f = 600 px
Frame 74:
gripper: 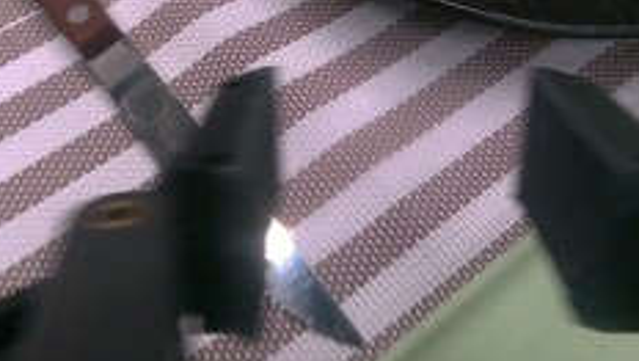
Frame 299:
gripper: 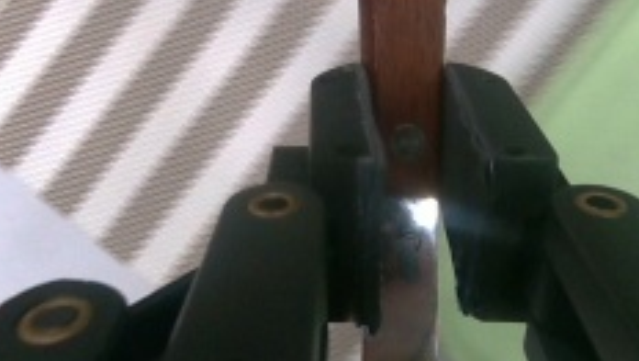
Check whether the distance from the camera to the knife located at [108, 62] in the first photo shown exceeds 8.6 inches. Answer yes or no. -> no
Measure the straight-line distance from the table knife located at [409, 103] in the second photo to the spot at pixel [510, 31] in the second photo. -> I'd say 3 inches.
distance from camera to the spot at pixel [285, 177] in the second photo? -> 4 inches from the camera.
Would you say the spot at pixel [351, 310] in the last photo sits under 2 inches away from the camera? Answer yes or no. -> no
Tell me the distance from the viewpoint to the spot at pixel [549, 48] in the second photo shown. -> Somewhere near 6 inches.
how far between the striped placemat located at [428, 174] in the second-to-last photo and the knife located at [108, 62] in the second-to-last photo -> Around 4 inches.
